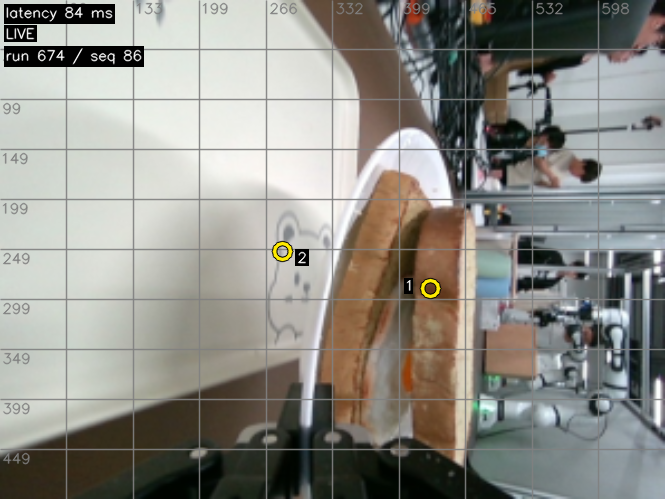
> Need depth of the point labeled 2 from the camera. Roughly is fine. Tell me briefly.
0.30 m or so.
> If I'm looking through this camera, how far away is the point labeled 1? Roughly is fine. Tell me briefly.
About 0.17 m from the camera.
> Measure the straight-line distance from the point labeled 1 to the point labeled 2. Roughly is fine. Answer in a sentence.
That's roughly 0.16 m.
